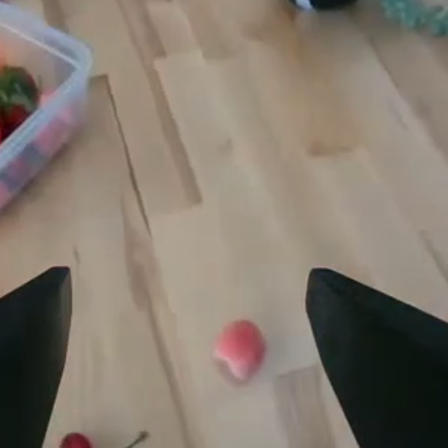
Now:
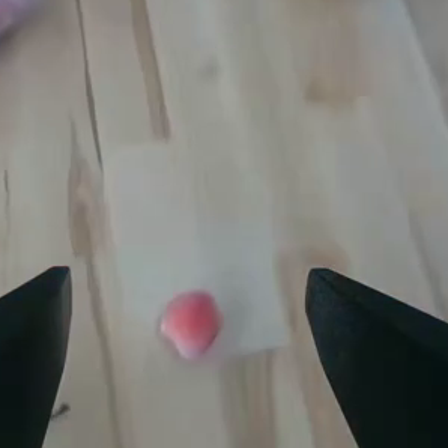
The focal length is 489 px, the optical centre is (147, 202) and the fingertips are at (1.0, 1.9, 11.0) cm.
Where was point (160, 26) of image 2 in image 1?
[181, 120]
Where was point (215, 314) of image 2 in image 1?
[259, 339]
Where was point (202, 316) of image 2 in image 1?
[247, 341]
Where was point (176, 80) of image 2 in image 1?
[201, 158]
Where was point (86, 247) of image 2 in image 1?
[146, 300]
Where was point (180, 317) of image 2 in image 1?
[229, 344]
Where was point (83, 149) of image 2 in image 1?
[133, 223]
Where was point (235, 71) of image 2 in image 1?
[248, 143]
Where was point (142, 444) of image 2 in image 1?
out of view
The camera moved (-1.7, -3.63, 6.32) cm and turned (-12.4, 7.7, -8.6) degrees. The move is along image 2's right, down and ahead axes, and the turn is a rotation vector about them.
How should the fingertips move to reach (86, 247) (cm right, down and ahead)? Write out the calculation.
Match in image 1: (146, 300)
Lens distortion: small
Corrected for the turn = (146, 300) rotated by (12.4, -7.7, 8.6) degrees = (74, 187)
Disparity in y = 187 - 247 = -60 px
Pixels from centre = 187 - 202 = -15 px
Depth = (focal length * move down - pixels from centre * move ahead) / disparity = (489 * (-3.63) - (-15) * 6.32) / (-60) = (-1775.07 - (-94.8)) / (-60) = -1680.27 / (-60) = 28.0 cm
Right of the camera = (x - centre x) * depth / focal length = (86 - 147) * 28.0 / 489 = -3.5 cm
Down from the camera = (y - centre y) * depth / focal length = (247 - 202) * 28.0 / 489 = 2.6 cm
Offset = (right, down, depth) - fingertips = (-3.5, 2.6, 28.0) - (1.0, 1.9, 11.0) = (-4.5, 0.7, 17.0) cm
Between the fingers? no
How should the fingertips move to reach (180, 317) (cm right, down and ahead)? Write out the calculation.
Match in image 1: (229, 344)
Lens distortion: small
Corrected for the turn = (229, 344) rotated by (12.4, -7.7, 8.6) degrees = (147, 239)
Disparity in y = 239 - 317 = -78 px
Pixels from centre = 239 - 202 = 37 px
Depth = (focal length * move down - pixels from centre * move ahead) / disparity = (489 * (-3.63) - 37 * 6.32) / (-78) = (-1775.07 - 233.84) / (-78) = -2008.91 / (-78) = 25.8 cm
Right of the camera = (x - centre x) * depth / focal length = (180 - 147) * 25.8 / 489 = 1.7 cm
Down from the camera = (y - centre y) * depth / focal length = (317 - 202) * 25.8 / 489 = 6.1 cm
Offset = (right, down, depth) - fingertips = (1.7, 6.1, 25.8) - (1.0, 1.9, 11.0) = (0.7, 4.2, 14.8) cm
Between the fingers? no
